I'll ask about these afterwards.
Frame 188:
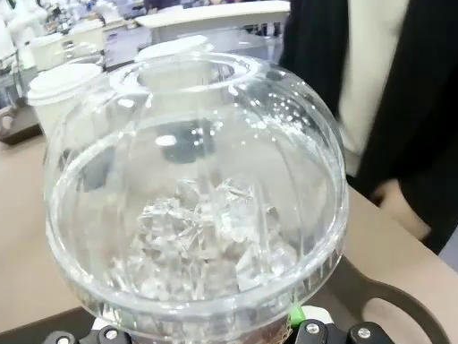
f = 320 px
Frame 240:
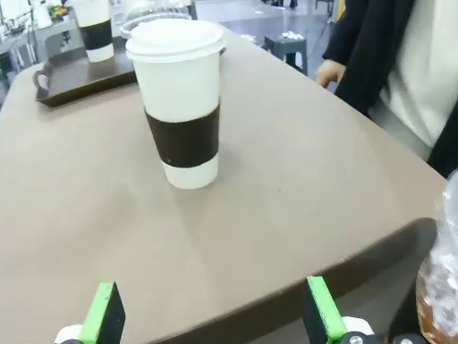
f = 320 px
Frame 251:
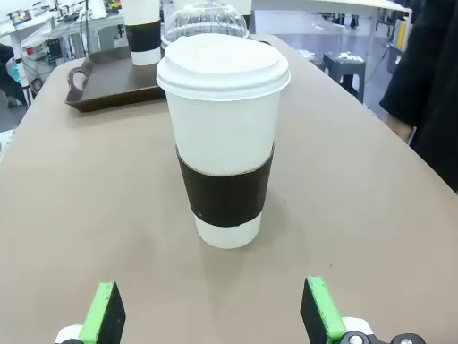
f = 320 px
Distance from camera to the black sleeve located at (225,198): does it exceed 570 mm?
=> No.
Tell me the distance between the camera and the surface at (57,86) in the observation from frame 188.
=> Around 285 mm.
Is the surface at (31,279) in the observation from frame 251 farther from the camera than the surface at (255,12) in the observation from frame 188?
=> No.
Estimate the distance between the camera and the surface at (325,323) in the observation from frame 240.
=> Around 92 mm.
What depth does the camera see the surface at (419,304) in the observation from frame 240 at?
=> Around 142 mm.
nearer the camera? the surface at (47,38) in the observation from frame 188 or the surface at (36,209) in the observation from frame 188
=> The surface at (36,209) in the observation from frame 188.
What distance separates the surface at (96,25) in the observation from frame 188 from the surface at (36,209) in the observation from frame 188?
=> Around 512 mm.
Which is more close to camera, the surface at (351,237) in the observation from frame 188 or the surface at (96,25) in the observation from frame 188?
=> The surface at (351,237) in the observation from frame 188.
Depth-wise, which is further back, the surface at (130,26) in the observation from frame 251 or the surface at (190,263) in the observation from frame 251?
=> The surface at (130,26) in the observation from frame 251.
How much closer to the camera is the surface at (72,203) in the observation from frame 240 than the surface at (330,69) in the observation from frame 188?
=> 99 mm.
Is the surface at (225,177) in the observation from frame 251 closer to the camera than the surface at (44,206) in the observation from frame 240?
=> Yes.
